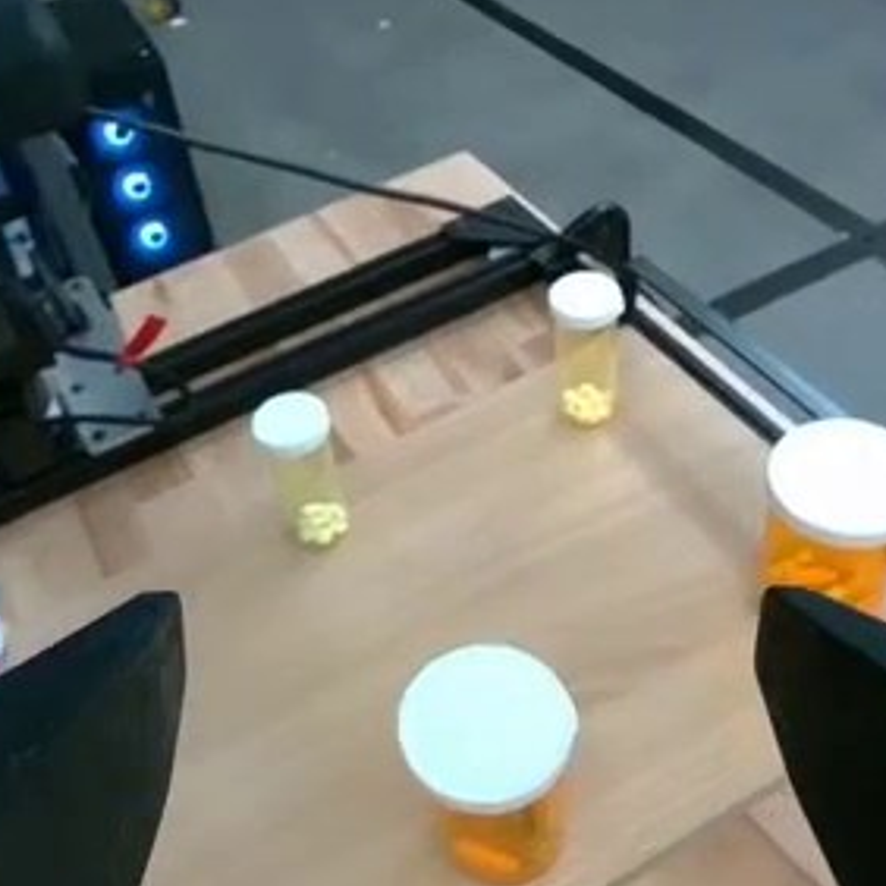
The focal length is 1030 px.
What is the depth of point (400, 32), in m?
2.90
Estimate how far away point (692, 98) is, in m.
2.43
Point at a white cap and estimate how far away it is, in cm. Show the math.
Pixel: (485, 708)
Edges: (400, 728), (576, 728)
Size in the image = 576 - 400 = 176 px
Physical size: about 4.5 cm
Distance = focal length * physical size / size in the image = 1030 * 4.5 / 176 = 26.3 cm
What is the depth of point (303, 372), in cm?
66.7
